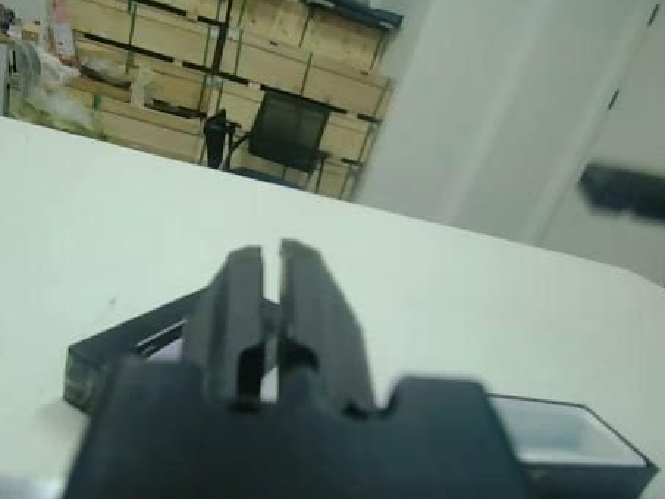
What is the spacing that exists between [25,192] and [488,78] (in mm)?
3104

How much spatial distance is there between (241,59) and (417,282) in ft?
9.184

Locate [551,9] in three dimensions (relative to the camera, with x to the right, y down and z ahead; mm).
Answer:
(1297, -1436, 2944)

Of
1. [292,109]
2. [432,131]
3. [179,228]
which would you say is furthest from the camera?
[432,131]

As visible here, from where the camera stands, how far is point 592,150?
3.111m

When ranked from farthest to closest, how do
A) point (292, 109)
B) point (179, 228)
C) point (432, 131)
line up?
1. point (432, 131)
2. point (292, 109)
3. point (179, 228)

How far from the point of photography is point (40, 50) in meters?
2.436

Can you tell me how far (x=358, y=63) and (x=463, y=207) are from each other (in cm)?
123.1

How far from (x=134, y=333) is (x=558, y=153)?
3456mm

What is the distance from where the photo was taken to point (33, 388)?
0.512 feet

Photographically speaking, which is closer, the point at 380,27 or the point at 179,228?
the point at 179,228

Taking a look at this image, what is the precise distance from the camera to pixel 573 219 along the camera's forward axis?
120.42 inches

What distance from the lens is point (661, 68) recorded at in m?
2.788

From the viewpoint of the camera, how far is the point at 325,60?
116.60 inches

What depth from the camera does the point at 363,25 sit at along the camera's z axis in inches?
123.28

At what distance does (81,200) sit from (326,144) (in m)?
2.817

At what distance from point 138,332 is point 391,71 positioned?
10.539ft

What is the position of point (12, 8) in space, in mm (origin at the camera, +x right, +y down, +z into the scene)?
(-2322, -1774, 2993)

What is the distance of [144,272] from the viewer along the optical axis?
0.924 feet

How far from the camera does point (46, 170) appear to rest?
428 mm

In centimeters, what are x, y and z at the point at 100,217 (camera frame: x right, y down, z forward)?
(-19.8, -2.8, 35.2)

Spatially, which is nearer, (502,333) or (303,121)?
(502,333)
